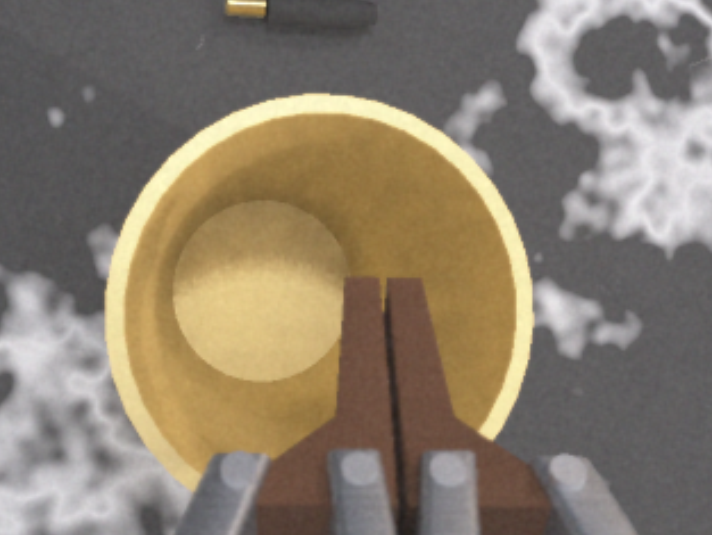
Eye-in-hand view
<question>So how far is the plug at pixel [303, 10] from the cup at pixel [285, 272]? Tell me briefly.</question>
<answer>About 6.7 cm apart.</answer>
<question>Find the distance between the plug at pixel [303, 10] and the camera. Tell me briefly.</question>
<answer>About 24.0 cm from the camera.</answer>
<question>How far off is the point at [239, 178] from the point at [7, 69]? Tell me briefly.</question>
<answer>7.3 cm</answer>
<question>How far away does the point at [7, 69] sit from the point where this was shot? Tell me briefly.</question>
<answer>I'd estimate 23.2 cm.</answer>
